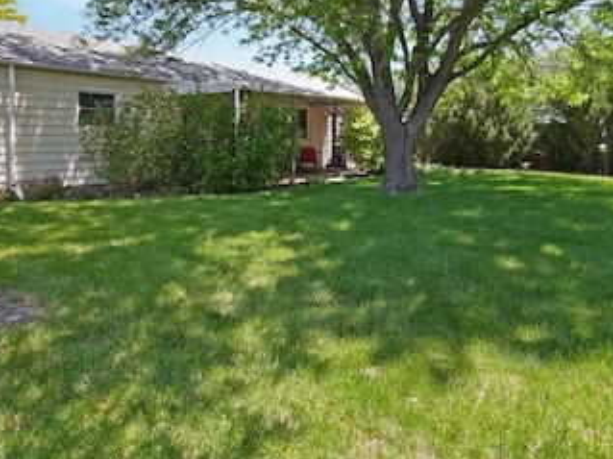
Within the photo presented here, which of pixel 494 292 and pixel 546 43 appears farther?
pixel 546 43

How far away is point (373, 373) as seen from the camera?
107 inches

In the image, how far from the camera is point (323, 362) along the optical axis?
2.87m

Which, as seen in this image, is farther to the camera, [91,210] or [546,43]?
[546,43]

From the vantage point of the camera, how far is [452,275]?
439 cm

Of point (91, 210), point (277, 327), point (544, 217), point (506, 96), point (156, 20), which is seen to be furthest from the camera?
point (506, 96)

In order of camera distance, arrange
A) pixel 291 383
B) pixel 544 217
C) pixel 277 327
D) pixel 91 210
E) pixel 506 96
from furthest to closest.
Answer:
1. pixel 506 96
2. pixel 91 210
3. pixel 544 217
4. pixel 277 327
5. pixel 291 383

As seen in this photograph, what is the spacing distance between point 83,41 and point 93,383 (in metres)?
11.6

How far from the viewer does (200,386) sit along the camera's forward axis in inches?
103

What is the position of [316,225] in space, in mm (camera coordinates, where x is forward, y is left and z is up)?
(6719, -145, 53)

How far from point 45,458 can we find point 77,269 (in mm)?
2889

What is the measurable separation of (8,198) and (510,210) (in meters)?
9.17

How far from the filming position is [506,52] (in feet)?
39.7

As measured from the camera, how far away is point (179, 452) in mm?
2120

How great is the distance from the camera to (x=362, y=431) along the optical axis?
222 cm

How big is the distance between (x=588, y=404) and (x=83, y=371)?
2.30m

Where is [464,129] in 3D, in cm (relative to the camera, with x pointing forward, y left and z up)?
(1861, -542, 341)

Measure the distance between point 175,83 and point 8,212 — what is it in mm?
6733

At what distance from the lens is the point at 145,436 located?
87.7 inches

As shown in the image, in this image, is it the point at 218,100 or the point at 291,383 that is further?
the point at 218,100

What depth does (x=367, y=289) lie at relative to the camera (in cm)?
411

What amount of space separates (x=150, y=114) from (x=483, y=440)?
10.2 meters

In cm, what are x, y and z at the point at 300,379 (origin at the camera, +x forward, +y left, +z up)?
(267, 1, -69)
